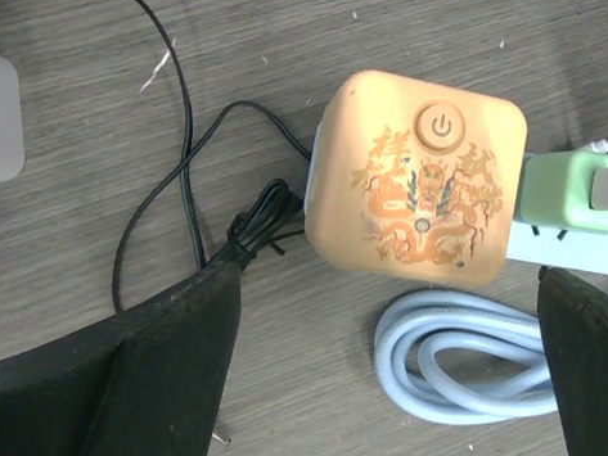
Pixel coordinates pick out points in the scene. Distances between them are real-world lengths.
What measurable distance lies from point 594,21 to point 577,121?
4.8cm

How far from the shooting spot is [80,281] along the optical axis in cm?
23.9

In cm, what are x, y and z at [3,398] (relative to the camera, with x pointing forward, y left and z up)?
(6.9, 3.3, -1.9)

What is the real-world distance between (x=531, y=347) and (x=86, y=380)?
0.20 m

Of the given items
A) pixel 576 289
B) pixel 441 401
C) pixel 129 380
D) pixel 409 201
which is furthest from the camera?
pixel 441 401

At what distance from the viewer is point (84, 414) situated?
0.08 meters

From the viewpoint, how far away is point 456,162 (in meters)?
0.15

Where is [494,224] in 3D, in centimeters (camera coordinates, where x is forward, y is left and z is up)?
(15.4, -5.5, 0.1)

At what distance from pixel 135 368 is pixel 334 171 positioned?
75 millimetres

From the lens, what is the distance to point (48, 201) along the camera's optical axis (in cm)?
23.7

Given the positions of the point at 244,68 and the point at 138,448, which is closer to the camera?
the point at 138,448

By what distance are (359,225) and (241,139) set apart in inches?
4.02

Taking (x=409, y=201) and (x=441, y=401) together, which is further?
(x=441, y=401)

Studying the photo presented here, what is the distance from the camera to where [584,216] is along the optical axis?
0.17 m

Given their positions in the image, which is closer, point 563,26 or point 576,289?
point 576,289

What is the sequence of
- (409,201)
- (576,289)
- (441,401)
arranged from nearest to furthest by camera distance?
(576,289) < (409,201) < (441,401)

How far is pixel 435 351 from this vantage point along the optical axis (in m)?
0.23

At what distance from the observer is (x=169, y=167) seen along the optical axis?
0.24 meters

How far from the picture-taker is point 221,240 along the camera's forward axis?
0.787 feet

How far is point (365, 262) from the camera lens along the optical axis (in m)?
0.15

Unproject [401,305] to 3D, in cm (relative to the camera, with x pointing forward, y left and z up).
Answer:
(23.8, -4.3, -3.3)

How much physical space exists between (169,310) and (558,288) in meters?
0.09
